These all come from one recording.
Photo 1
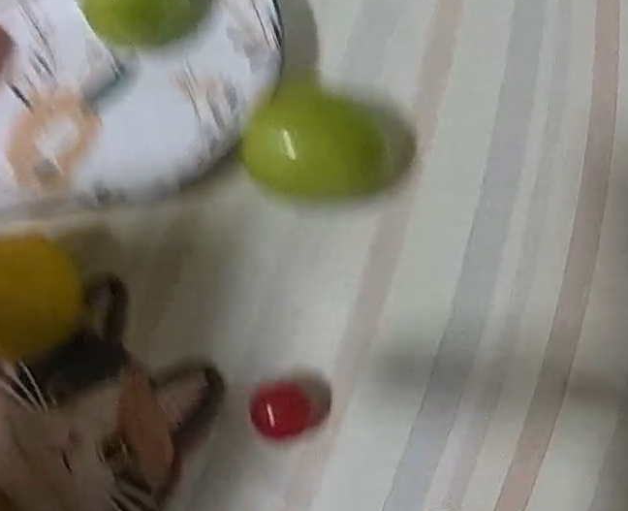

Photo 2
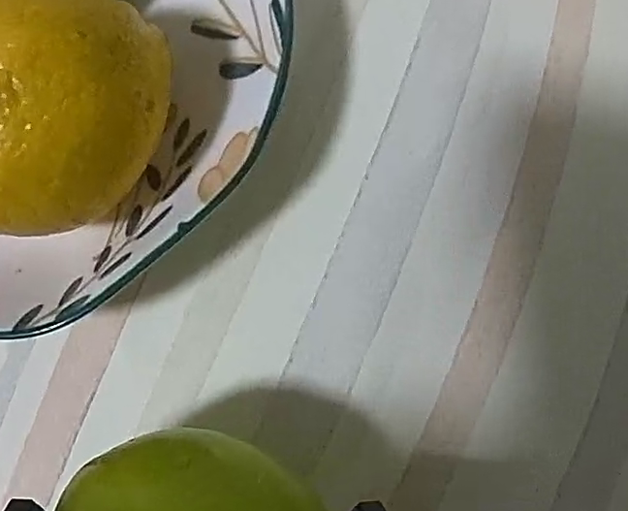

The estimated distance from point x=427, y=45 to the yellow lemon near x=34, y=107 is 4.4 inches.
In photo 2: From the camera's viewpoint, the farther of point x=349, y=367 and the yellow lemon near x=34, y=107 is point x=349, y=367.
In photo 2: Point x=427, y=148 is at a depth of 6.2 inches.
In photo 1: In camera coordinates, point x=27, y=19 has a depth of 12.8 inches.
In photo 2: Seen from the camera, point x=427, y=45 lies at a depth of 6.5 inches.
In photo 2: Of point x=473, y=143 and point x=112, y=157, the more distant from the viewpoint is point x=473, y=143.
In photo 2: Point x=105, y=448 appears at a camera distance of 5.7 inches.
